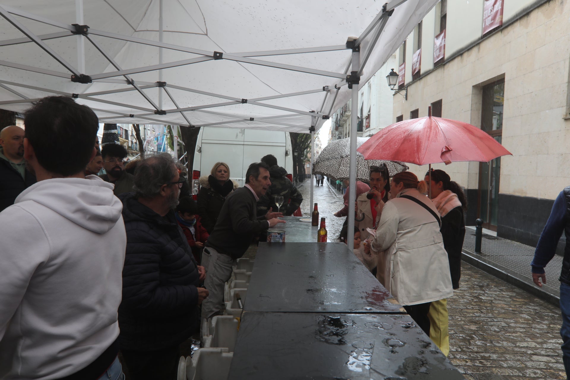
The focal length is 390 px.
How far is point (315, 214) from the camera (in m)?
5.363
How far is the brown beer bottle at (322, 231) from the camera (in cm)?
416.8
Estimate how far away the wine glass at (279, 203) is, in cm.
493.8
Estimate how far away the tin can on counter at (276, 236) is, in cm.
393.2
